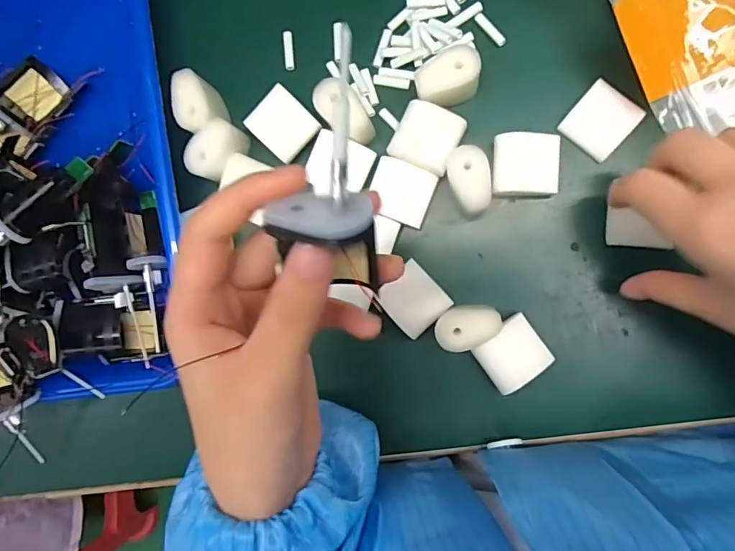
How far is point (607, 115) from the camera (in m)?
0.283
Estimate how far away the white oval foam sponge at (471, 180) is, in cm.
28.9
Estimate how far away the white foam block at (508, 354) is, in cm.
29.5
